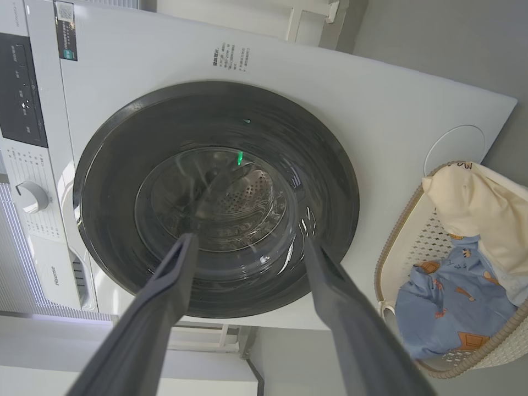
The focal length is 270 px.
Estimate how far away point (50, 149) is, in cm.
40.2
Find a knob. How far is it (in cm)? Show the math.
Pixel: (32, 197)
Endpoints: (23, 181), (38, 211)
Span in the image = √((38 - 23)² + (211 - 181)²) = 34 px
Real span ≈ 5.4 cm
Distance from the camera = focal length × real span / span in the image = 270 × 5.4 / 34 = 42.9 cm
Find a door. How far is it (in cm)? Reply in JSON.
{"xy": [122, 165], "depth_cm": 39.0}
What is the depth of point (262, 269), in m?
0.54
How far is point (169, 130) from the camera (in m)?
0.36
